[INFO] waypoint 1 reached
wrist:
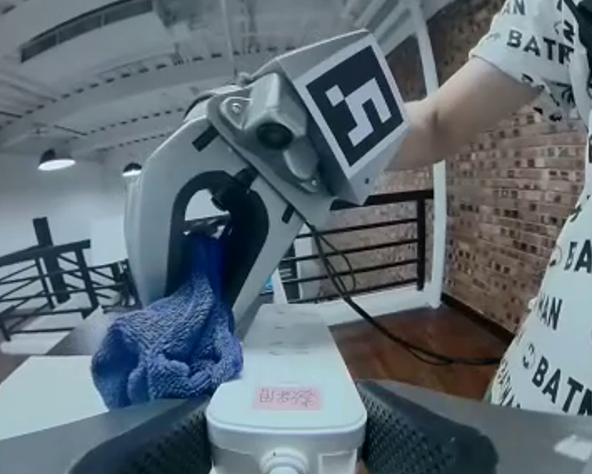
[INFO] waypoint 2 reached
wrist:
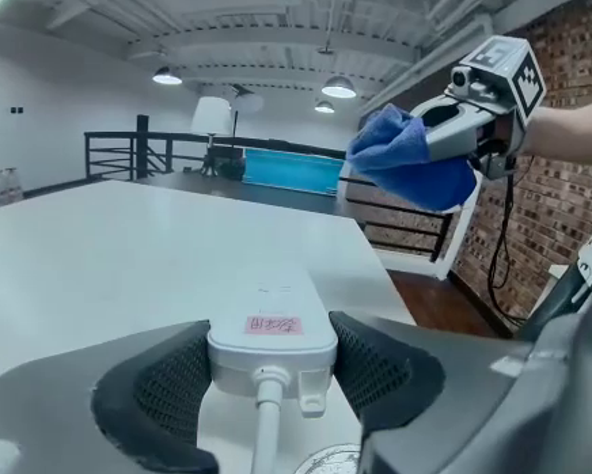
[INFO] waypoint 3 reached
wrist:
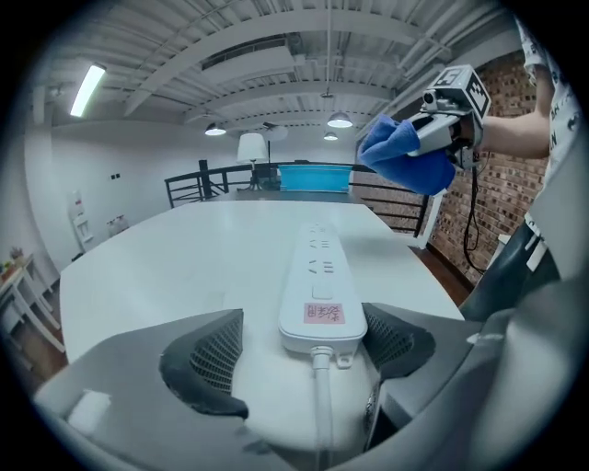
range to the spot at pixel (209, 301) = 0.4 ft
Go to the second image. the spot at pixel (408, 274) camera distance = 5.9 ft
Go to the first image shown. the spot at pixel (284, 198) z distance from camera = 0.5 ft
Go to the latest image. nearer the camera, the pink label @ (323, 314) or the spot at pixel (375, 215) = the pink label @ (323, 314)
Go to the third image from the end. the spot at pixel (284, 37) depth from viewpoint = 8.8 ft
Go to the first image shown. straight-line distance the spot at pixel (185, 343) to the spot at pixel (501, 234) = 6.1 ft
